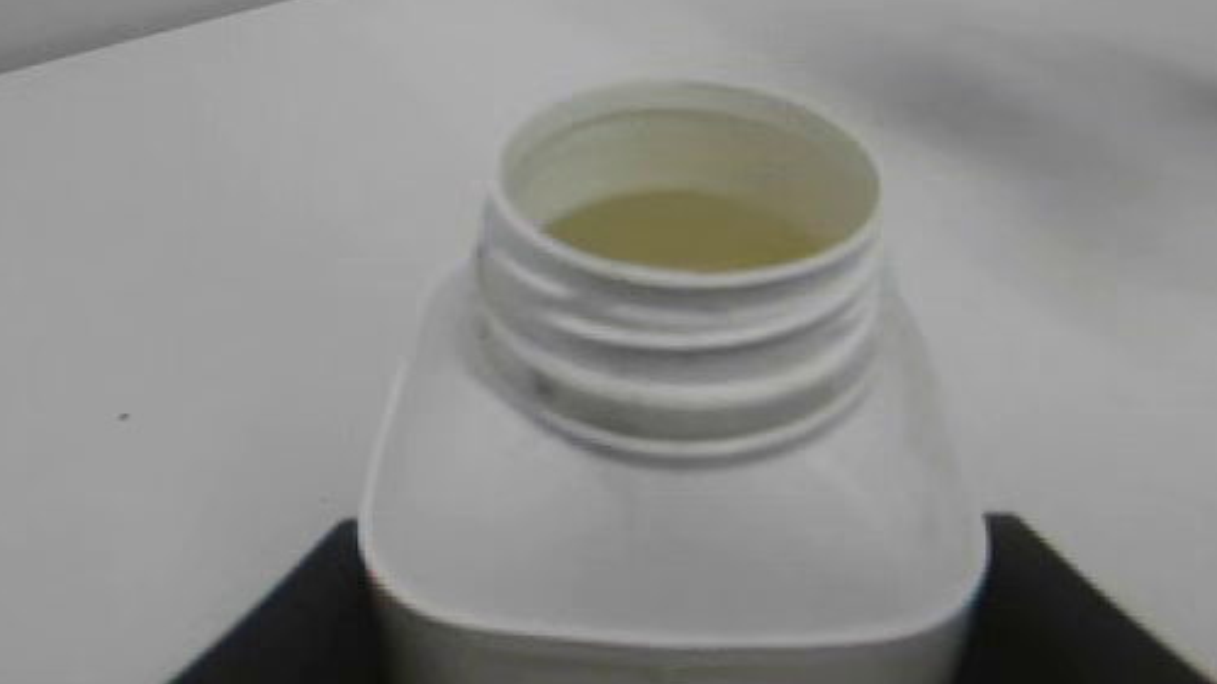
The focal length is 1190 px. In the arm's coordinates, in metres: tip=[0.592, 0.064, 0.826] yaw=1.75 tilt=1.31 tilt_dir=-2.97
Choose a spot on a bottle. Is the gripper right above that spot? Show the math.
Bottle: pixel (675, 541)
Going straight down, the gripper lands at: (677, 611)
Offset right in the image ≈ 0.000 m
Offset up in the image ≈ -0.011 m, after correcting for the viewing angle (in raw pixels, the point is above the landing spot)
Image right, in the arm's axes = (cos(yaw), sin(yaw)) = (cos(1.75), sin(1.75)) = (-0.178, 0.984)
Image up, in the arm's axes = (-sin(yaw), cos(yaw)) = (-0.984, -0.178)
Move = offset right × image right + offset up × image up = 0.000 × (-0.178, 0.984) + (-0.011) × (-0.984, -0.178) = (0.011, 0.002) m
Goal = tip + move = (0.592, 0.064) + (0.011, 0.002) = (0.603, 0.066) m
Length of the move = √(0.011² + 0.002²) = 0.011 m
Lined up (within 0.02 m)? 0.011 < 0.02, so yes
